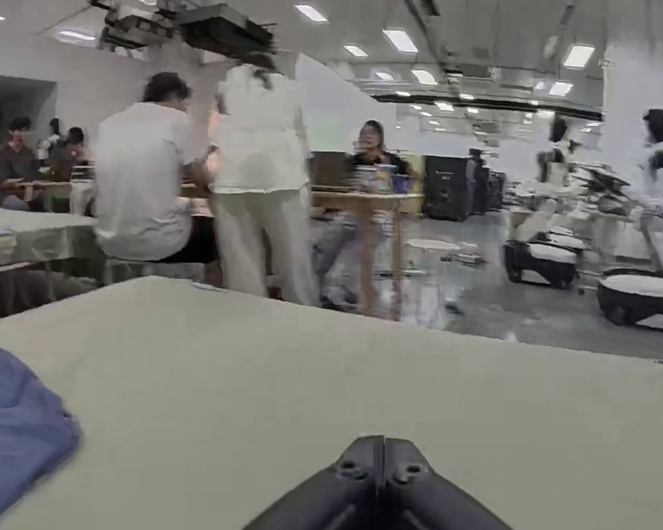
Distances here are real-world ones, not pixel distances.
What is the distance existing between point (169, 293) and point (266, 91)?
87.8 centimetres

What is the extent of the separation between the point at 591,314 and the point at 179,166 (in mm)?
2757

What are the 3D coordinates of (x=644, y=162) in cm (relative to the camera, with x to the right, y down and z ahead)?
(205.5, -69.5, 208.2)

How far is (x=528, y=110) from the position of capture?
6452 millimetres

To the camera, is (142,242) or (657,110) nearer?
(142,242)

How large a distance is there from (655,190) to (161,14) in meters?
7.418

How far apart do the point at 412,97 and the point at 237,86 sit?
255.33 inches

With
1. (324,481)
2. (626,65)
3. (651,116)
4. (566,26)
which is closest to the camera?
(324,481)

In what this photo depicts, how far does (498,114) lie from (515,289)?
500.6cm

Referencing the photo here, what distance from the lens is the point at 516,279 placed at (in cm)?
330.3

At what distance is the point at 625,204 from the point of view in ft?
8.182

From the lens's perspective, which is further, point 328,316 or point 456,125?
point 456,125

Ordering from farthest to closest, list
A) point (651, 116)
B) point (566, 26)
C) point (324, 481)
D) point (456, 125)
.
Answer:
point (456, 125), point (566, 26), point (651, 116), point (324, 481)

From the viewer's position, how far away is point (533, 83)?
651.4 cm

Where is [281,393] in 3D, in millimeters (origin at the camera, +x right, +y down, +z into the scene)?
(-83, 205, 631)

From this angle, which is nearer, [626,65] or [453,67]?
[626,65]

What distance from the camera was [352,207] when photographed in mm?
1762

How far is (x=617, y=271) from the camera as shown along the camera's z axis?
2.427 meters

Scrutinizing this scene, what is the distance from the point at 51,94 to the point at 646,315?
7.902 m

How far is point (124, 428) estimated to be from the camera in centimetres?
49.7

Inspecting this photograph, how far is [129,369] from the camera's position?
2.175 ft

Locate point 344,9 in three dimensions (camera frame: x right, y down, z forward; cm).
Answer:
(9.8, -466.4, 648.6)

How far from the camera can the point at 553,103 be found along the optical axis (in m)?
6.241
